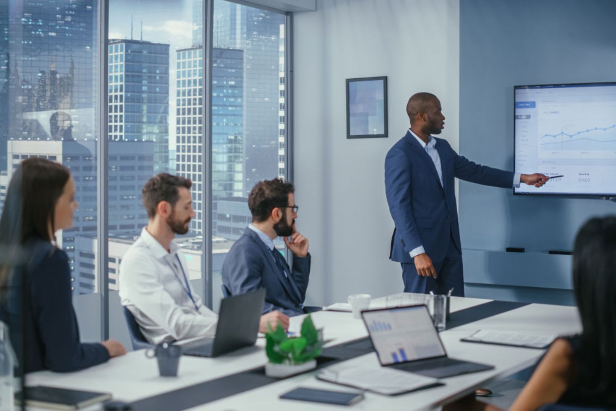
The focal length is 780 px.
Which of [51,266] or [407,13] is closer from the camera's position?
[51,266]

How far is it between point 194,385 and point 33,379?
47 centimetres

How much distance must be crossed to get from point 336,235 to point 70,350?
4.34 meters

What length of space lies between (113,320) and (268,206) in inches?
76.9

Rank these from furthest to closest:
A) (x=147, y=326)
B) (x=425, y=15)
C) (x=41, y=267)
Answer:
(x=425, y=15) > (x=147, y=326) > (x=41, y=267)

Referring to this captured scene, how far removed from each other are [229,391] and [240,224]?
4.10 m

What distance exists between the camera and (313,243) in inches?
263

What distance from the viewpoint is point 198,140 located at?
229 inches

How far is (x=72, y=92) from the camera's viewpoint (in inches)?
192

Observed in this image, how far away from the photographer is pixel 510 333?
3.00 m

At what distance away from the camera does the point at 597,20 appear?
16.7ft

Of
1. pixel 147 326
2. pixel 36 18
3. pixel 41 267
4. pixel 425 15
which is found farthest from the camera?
pixel 425 15

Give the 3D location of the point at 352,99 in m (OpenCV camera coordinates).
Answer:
(0.37, -0.87, 6.37)

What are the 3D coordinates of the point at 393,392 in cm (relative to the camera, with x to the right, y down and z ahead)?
(23, 51, 212)

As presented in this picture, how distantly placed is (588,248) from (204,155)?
4.41 meters

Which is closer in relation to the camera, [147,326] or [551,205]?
[147,326]

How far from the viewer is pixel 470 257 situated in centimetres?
552

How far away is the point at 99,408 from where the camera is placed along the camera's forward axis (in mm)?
1957

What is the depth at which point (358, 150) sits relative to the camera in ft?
21.0

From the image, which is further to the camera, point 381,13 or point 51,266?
point 381,13

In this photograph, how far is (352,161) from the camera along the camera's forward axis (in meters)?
6.43

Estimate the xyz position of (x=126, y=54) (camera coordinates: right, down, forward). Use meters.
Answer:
(-1.21, -1.01, 5.19)

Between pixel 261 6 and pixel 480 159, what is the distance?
225cm
